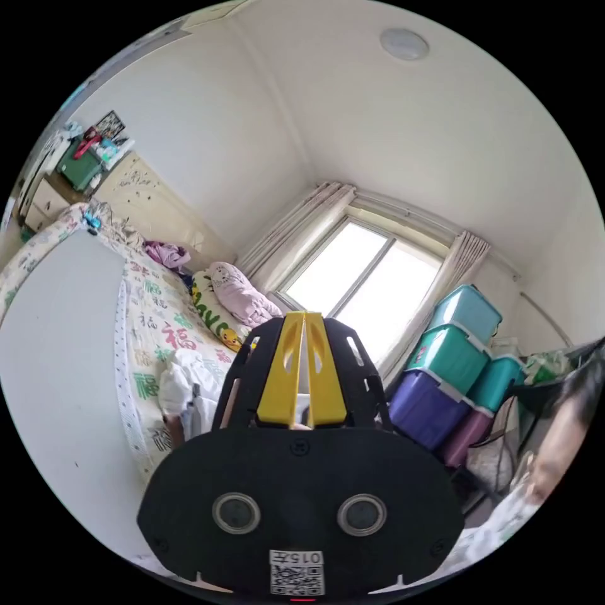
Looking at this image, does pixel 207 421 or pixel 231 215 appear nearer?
pixel 207 421

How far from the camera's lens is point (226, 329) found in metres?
1.206

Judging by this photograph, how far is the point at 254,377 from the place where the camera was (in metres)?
0.074

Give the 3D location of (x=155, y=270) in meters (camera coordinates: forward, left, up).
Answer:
(1.165, 1.265, 0.318)

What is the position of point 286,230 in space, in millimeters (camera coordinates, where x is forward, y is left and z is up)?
(2180, 234, 997)

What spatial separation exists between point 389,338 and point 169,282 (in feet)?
6.928

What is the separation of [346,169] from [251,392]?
271.8 cm

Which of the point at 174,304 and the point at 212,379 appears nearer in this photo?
the point at 212,379

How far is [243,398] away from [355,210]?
267.3 centimetres

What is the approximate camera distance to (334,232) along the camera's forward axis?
2.335 meters

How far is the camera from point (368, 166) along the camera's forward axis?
5.471 feet

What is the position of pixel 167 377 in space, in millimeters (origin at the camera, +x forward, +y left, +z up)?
(517, 513, -261)

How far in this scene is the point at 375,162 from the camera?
154.6 centimetres

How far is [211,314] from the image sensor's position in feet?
4.196

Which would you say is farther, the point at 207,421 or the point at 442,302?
the point at 442,302

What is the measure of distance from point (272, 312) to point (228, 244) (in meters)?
1.389

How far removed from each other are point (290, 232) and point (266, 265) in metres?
0.538

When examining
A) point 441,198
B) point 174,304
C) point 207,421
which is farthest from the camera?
point 441,198

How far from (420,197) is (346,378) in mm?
2393

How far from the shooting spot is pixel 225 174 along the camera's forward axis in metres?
1.599

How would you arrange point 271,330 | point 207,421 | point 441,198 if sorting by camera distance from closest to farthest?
point 271,330
point 207,421
point 441,198

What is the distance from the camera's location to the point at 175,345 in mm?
724

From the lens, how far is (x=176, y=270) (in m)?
1.556
